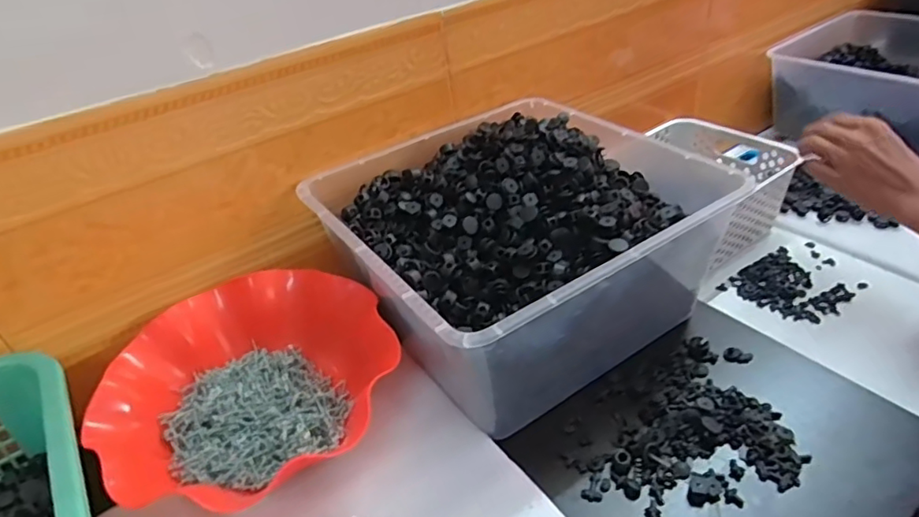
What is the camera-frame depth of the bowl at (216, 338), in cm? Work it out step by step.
Edge pixels: (102, 484), (394, 332)
Physical size across the view: about 26.9 cm
Size in pixels = sqrt((394 - 102)^2 + (484 - 332)^2) = 329 px
Focal length: about 580 px
Distance = focal length * physical size / size in pixels = 580 * 26.9 / 329 = 47.4 cm
